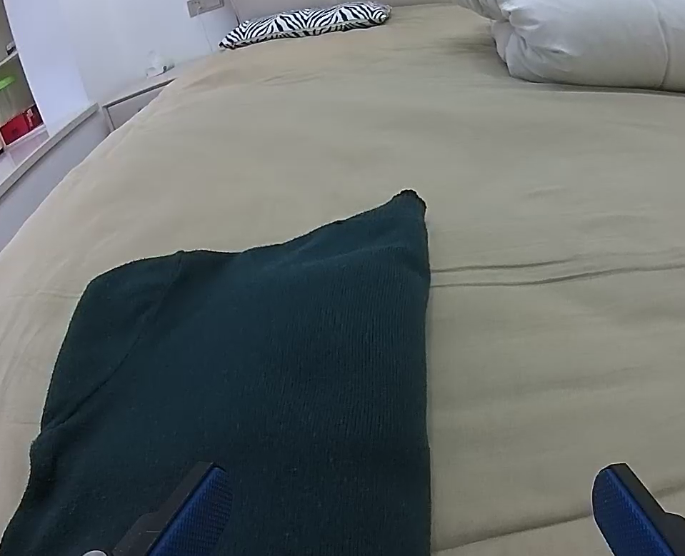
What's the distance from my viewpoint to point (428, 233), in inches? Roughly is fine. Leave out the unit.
13

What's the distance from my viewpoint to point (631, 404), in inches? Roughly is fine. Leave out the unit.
8

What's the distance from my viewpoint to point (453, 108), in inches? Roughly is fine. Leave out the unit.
21

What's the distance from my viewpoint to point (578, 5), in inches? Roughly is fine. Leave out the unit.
20

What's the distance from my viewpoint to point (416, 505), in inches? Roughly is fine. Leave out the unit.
7

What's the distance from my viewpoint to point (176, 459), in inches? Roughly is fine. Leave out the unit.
8

